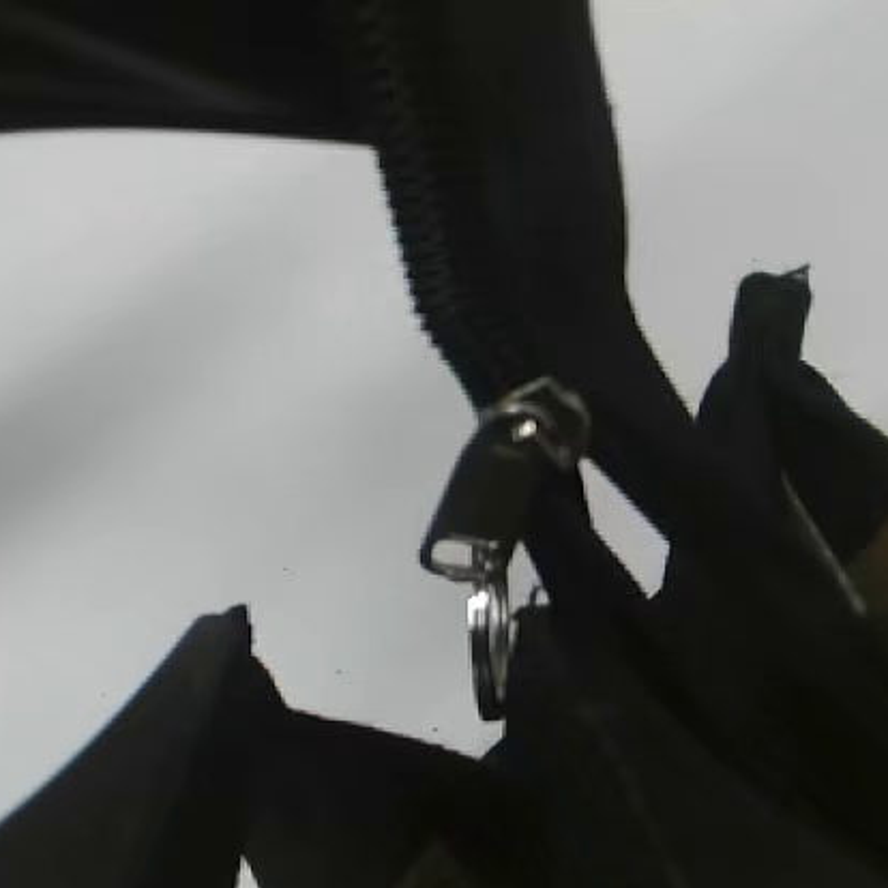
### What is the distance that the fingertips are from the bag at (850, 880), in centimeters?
6.0 centimeters

